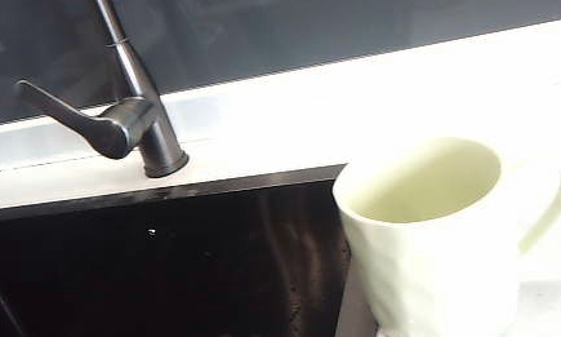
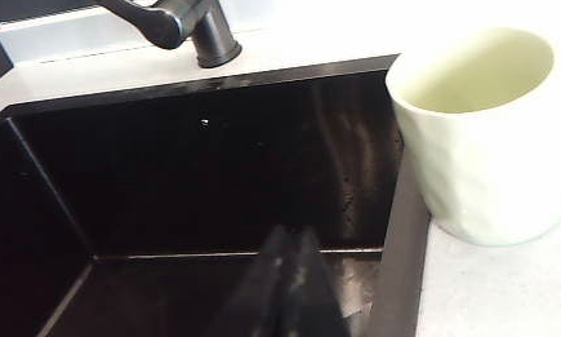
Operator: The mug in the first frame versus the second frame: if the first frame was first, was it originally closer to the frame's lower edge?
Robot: yes
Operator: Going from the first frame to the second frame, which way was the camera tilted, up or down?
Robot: down
